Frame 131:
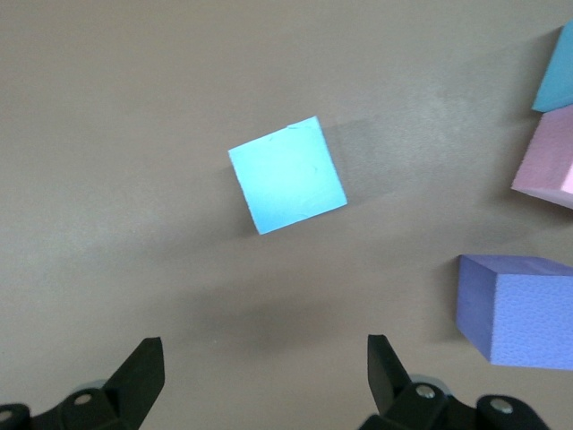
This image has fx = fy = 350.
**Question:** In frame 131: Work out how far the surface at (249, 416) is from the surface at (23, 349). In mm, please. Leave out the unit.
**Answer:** 221

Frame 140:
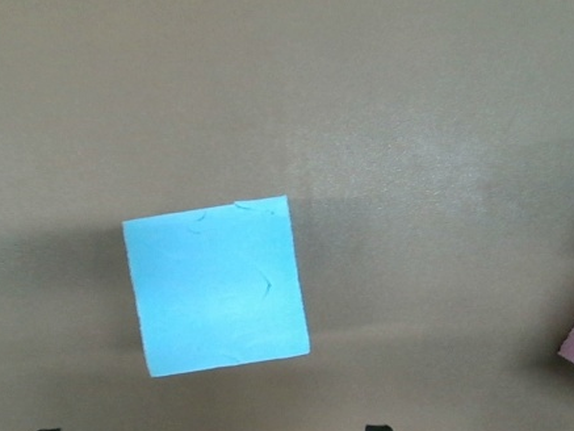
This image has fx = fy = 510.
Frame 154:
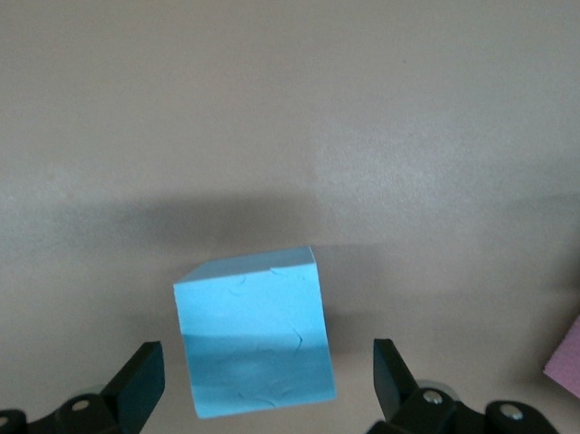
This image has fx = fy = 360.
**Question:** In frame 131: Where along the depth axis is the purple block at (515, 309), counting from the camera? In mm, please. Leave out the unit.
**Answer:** 219

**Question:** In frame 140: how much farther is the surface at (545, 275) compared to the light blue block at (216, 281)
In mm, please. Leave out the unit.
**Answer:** 66

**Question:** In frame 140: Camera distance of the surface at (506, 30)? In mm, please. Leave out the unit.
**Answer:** 251

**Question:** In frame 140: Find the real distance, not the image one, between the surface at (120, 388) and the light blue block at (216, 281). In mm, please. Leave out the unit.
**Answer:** 97

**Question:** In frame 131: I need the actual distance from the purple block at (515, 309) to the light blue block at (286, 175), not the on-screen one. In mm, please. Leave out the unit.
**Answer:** 169

